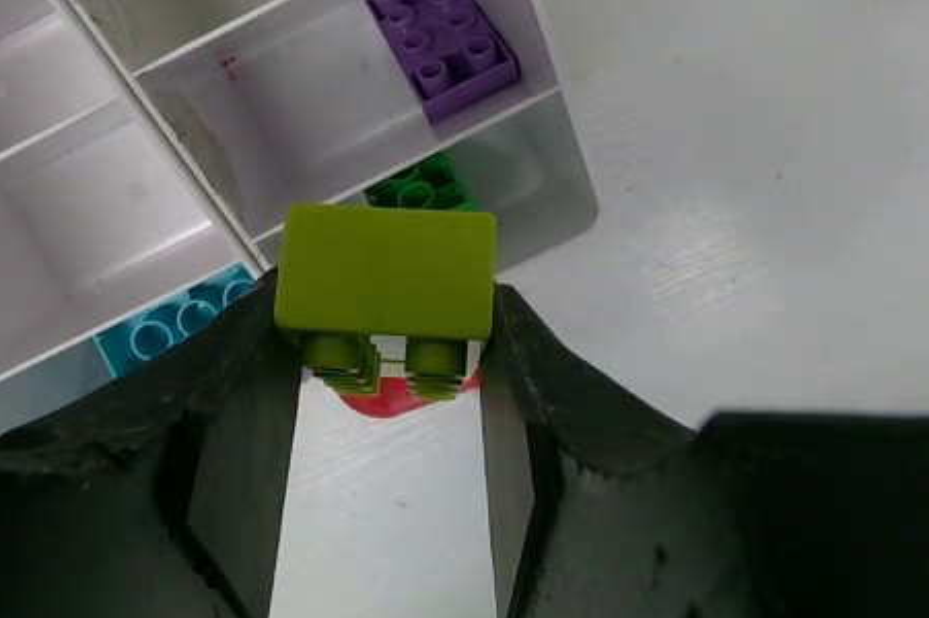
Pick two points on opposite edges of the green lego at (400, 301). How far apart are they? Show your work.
Real span ≈ 3.1 cm
Opposite edges: (276, 295), (490, 306)
Span in pixels = √((490 - 276)² + (306 - 295)²) = 214 px
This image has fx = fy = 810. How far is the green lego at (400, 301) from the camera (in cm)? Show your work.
Distance from the camera = focal length × real span / span in pixels = 810 × 3.1 / 214 = 11.7 cm
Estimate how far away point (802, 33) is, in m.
0.308
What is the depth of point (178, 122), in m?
0.199
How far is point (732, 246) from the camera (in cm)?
32.2
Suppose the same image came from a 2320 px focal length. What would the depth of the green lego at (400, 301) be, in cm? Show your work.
Distance from the camera = focal length × real span / span in pixels = 2320 × 3.1 / 214 = 33.6 cm
